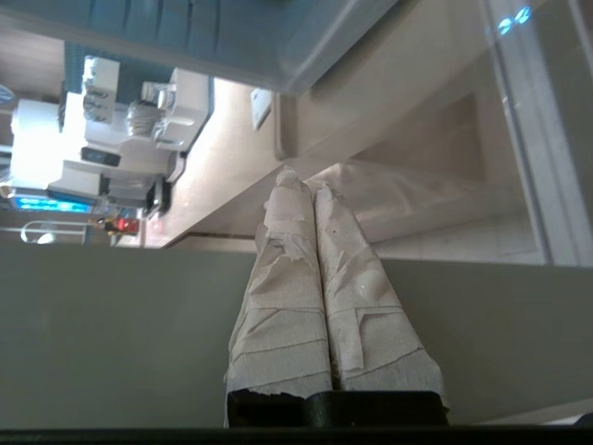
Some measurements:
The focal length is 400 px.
Query: What's the depth of the surface at (388, 42) in this frame?
Result: 49.3 cm
Query: The surface at (411, 21) and the surface at (7, 65): distance?
Result: 169.9 cm
Query: Is the surface at (7, 65) less than 200 cm from the camera?
Result: yes
Query: Let me check the distance from the surface at (388, 42) to the surface at (45, 73).
Result: 161.2 cm
